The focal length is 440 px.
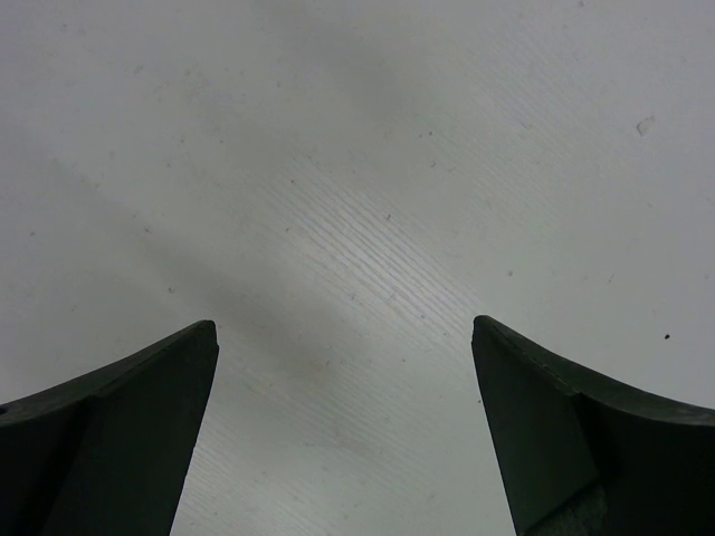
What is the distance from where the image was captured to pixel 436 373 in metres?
0.271

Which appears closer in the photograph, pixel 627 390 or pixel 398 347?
pixel 627 390

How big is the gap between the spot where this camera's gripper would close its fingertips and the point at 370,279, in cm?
11.6

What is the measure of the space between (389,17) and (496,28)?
0.234 feet

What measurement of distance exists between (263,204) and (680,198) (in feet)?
0.943

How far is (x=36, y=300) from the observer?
229mm

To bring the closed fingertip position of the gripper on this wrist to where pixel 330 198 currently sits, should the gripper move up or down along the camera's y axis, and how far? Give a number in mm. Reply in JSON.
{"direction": "up", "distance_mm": 62}

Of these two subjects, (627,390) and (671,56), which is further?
(671,56)

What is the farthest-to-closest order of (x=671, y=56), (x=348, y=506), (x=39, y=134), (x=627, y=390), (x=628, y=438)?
(x=671, y=56) → (x=348, y=506) → (x=39, y=134) → (x=627, y=390) → (x=628, y=438)

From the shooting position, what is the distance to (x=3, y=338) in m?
0.226

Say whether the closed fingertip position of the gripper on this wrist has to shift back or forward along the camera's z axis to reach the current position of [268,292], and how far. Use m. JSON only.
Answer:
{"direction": "forward", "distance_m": 0.103}

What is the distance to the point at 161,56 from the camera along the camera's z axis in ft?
0.793

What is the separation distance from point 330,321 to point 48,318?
0.149 m

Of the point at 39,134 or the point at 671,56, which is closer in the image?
the point at 39,134

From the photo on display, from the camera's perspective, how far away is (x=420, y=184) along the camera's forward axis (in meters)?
0.270

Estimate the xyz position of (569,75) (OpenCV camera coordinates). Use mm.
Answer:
(139, -131, 291)

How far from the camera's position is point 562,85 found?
290 millimetres

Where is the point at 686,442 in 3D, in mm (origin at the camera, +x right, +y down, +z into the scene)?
(38, 20, 51)

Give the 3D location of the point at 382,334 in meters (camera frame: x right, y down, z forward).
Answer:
(0.014, 0.038, 0.265)

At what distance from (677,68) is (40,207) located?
41.5 centimetres

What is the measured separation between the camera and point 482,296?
10.93 inches

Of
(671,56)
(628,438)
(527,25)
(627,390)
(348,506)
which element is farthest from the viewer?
(671,56)

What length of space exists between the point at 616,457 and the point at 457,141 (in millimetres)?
237

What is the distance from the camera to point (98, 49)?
0.236 m

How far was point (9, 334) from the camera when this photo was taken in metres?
0.226

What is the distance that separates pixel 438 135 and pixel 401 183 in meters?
0.039

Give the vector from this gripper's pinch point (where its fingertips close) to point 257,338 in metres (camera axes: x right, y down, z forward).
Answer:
(-0.053, 0.019, 0.101)
